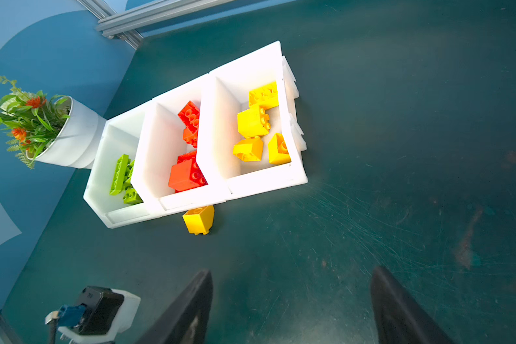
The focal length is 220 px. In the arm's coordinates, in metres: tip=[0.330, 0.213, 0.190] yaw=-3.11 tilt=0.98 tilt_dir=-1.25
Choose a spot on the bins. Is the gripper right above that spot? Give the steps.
Bins: at (266, 179)
Spot straight below the gripper: (343, 275)
Gap right in the picture ≈ -0.078 m
Gap up in the picture ≈ 0.104 m
Picture right, in the arm's axes = (cos(yaw), sin(yaw)) = (cos(-3.11), sin(-3.11)) = (-1.000, -0.032)
Picture up, in the arm's axes = (-sin(yaw), cos(yaw)) = (0.032, -1.000)
Move = gap right × picture right + gap up × picture up = -0.078 × (-1.000, -0.032) + 0.104 × (0.032, -1.000) = (0.081, -0.102) m
Target = tip + move = (0.330, 0.213) + (0.081, -0.102) = (0.411, 0.111) m
Length of the move = √(0.081² + (-0.102)²) = 0.130 m
Lined up (within 0.02 m)? 0.130 ≥ 0.02, so no
